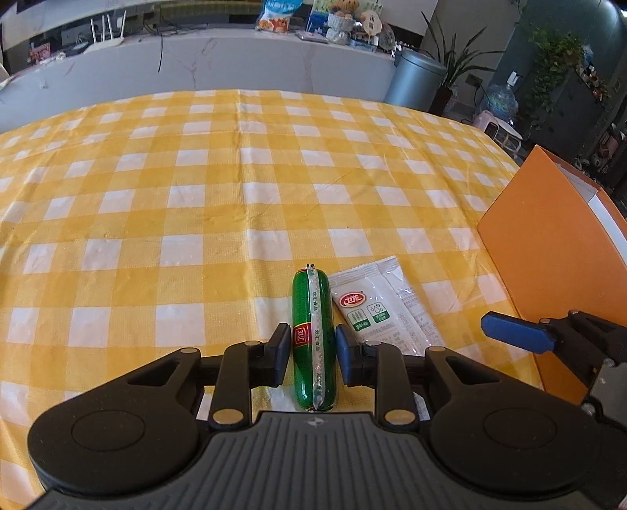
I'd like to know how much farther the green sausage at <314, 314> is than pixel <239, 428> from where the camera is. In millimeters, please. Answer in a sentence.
Measured from the camera, the green sausage at <314, 314> sits behind pixel <239, 428> by 92 millimeters.

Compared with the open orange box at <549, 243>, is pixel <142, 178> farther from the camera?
Yes

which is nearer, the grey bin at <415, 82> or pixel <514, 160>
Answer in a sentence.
Between pixel <514, 160> and the grey bin at <415, 82>, the nearer to the camera turns out to be the grey bin at <415, 82>.

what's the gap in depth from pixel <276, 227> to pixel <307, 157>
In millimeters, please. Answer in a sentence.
Pixel <307, 157> is more remote from the camera than pixel <276, 227> by 65 millimeters.

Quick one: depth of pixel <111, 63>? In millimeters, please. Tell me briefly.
Looking through the camera, pixel <111, 63> is about 845 millimeters away.

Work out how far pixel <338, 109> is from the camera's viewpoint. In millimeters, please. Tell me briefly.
Pixel <338, 109> has a depth from the camera of 378 millimeters.

